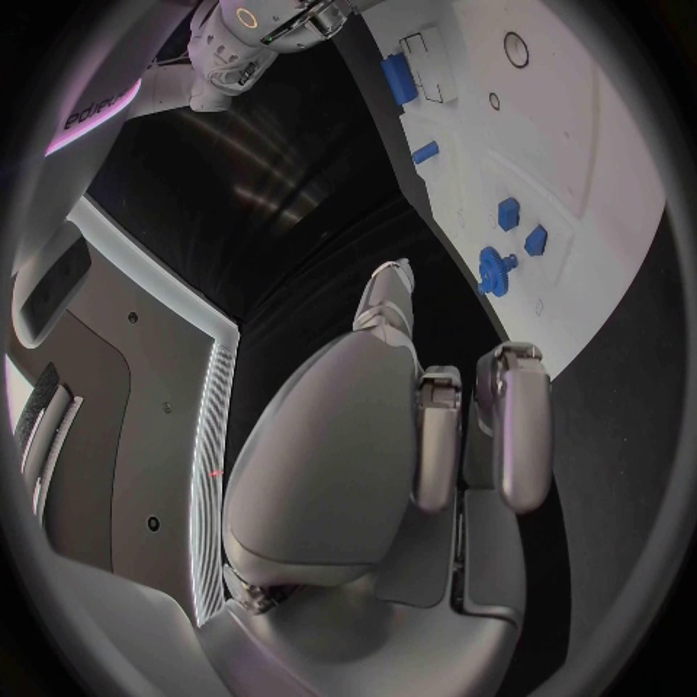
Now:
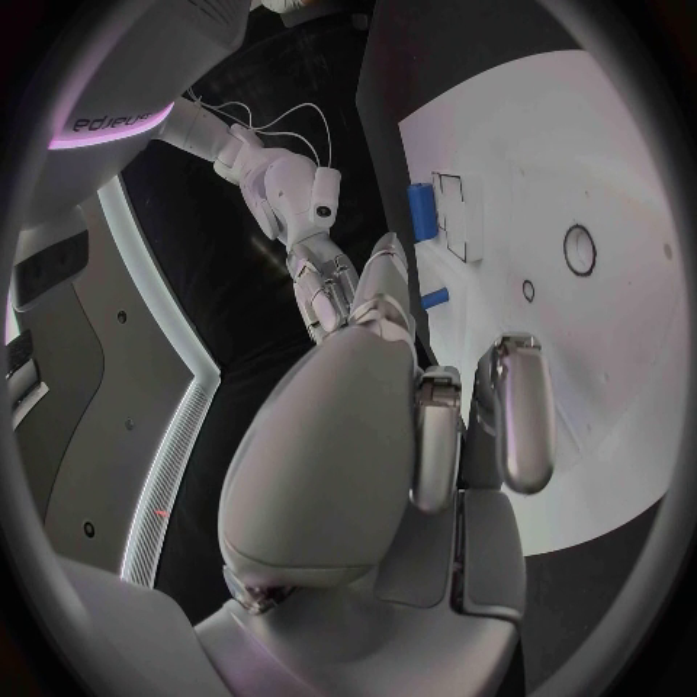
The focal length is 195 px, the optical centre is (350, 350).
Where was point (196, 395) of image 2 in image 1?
[221, 356]
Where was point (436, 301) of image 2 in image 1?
[427, 154]
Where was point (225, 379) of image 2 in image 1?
[244, 331]
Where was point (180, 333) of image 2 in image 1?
[191, 306]
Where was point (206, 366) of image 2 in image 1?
[223, 326]
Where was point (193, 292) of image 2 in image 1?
[193, 262]
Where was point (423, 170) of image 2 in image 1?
[391, 41]
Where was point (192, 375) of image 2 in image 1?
[212, 339]
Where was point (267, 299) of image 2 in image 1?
[266, 237]
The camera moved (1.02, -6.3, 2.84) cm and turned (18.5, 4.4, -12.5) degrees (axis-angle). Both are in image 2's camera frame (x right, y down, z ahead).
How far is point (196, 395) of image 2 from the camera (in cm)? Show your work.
In image 1: (221, 356)
Lens distortion: too large to triangulate
Depth by eye: about 136.1 cm
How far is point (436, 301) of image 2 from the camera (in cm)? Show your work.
In image 1: (427, 154)
Lens distortion: too large to triangulate
Depth by eye: about 24.0 cm
